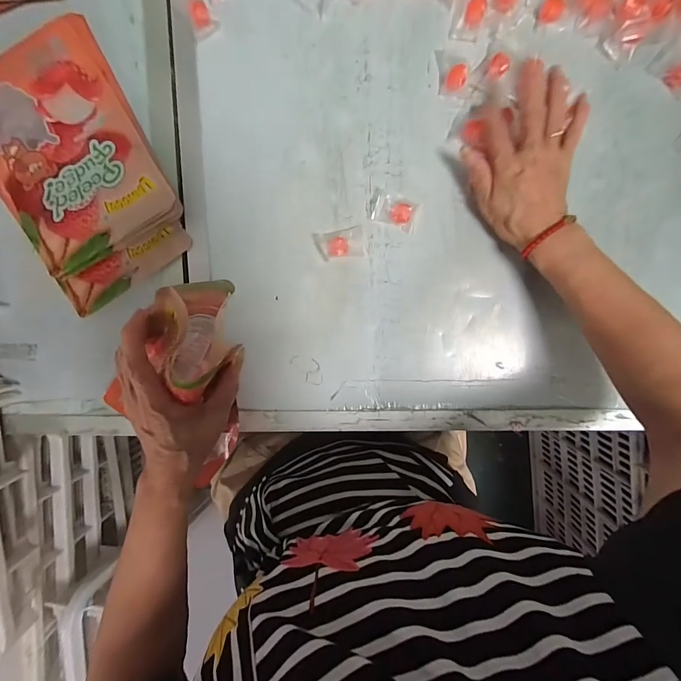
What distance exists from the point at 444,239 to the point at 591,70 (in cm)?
22.1

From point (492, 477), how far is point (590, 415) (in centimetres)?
81.1

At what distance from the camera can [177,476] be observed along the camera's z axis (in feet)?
0.961

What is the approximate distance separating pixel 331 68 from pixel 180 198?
0.214 m

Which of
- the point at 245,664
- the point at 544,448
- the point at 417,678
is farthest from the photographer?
the point at 544,448

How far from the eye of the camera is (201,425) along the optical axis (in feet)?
0.957

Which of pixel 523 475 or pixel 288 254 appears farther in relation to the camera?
pixel 523 475

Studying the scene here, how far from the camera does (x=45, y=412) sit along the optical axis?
43.2cm

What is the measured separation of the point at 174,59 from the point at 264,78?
100mm

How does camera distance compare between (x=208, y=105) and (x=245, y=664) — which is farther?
(x=208, y=105)

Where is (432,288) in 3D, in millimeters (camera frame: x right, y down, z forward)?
(102, -58, 389)

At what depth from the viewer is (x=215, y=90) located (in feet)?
1.241

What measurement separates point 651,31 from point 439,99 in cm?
20.2

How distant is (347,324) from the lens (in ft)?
1.310

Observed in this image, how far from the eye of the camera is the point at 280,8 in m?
0.363

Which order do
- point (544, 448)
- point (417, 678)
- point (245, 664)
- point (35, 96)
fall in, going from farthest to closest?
1. point (544, 448)
2. point (35, 96)
3. point (245, 664)
4. point (417, 678)

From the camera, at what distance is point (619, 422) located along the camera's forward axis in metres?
0.397

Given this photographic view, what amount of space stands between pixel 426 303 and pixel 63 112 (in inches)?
17.52

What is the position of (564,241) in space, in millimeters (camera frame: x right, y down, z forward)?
(213, -95, 334)

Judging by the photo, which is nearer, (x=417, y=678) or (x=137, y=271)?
(x=417, y=678)

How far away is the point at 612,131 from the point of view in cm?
36.7

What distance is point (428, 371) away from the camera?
15.84 inches

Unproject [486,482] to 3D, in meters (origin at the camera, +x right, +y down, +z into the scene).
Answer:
(0.462, 0.449, 1.105)
